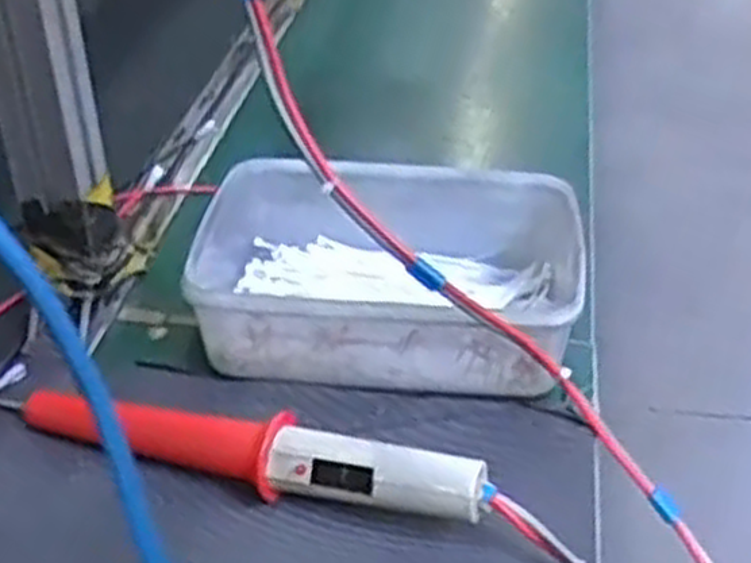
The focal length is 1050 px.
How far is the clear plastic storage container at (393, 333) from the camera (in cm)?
63.4
